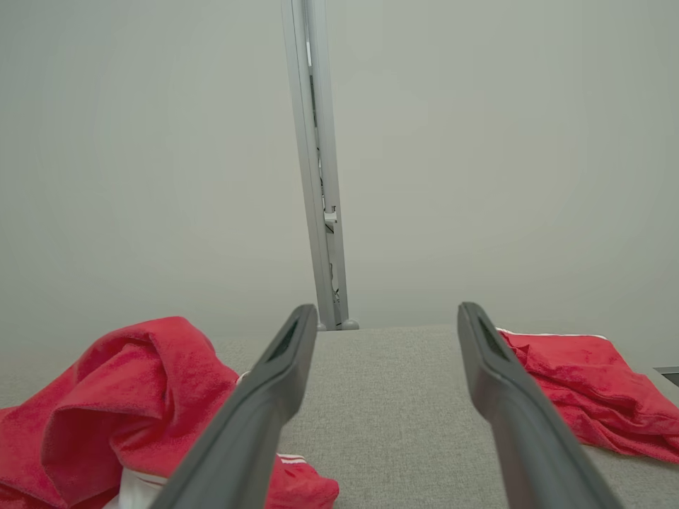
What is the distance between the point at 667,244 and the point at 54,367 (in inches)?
42.61

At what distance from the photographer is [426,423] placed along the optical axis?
294 millimetres

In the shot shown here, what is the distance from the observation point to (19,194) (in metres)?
0.751

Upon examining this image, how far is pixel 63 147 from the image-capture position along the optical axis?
718 millimetres

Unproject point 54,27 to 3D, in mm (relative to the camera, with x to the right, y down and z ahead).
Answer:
(-512, -407, 657)

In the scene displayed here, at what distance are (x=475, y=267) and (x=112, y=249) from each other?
760mm

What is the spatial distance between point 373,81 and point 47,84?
0.601 m

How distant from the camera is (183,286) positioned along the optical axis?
0.786m

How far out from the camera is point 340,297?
77.9cm

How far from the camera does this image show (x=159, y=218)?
29.38 inches

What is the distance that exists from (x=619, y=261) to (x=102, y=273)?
1101 millimetres

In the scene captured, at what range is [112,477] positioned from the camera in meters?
0.226

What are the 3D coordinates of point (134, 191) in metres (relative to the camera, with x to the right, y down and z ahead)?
(-0.401, -0.123, 0.734)

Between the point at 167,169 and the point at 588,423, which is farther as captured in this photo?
the point at 167,169

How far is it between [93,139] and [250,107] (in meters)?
0.308

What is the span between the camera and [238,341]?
49.6 centimetres

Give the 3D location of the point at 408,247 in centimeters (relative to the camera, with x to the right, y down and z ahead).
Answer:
(14.4, -1.5, 72.9)

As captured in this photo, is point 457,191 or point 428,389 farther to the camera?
point 457,191

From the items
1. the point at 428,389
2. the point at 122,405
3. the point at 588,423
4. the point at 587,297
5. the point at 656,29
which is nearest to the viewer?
the point at 122,405

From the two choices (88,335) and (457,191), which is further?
(88,335)

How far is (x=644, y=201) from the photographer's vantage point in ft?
2.110

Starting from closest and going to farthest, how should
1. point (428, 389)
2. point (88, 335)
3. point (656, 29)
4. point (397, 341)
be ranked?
1. point (428, 389)
2. point (397, 341)
3. point (656, 29)
4. point (88, 335)

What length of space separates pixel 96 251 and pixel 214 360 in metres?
0.699
